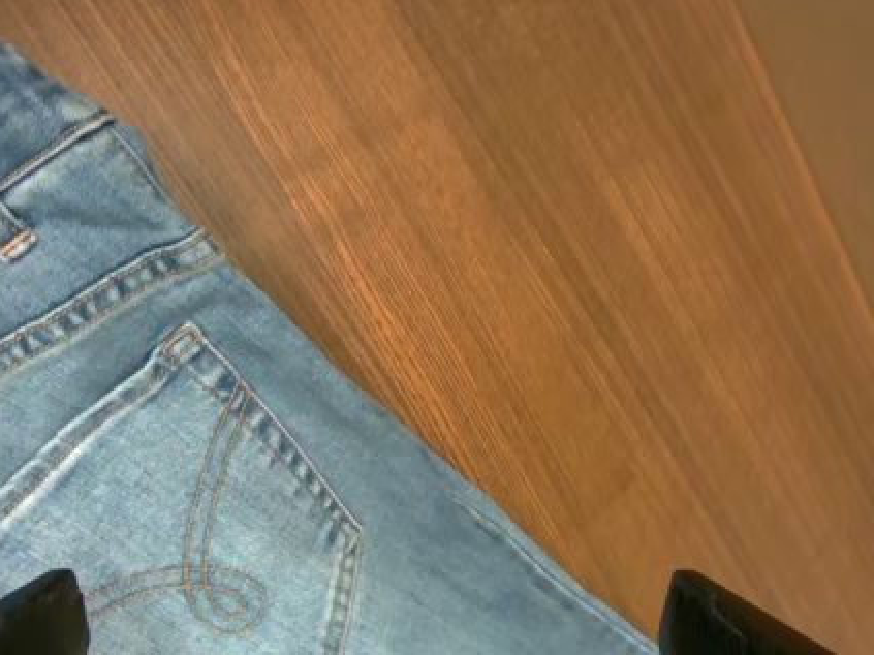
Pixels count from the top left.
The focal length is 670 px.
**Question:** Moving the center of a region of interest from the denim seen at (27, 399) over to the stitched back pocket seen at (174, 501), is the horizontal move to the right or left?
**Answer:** right

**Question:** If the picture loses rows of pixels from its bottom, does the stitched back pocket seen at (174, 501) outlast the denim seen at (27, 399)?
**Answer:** no

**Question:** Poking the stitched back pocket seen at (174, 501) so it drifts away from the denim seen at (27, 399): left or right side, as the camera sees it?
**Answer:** left

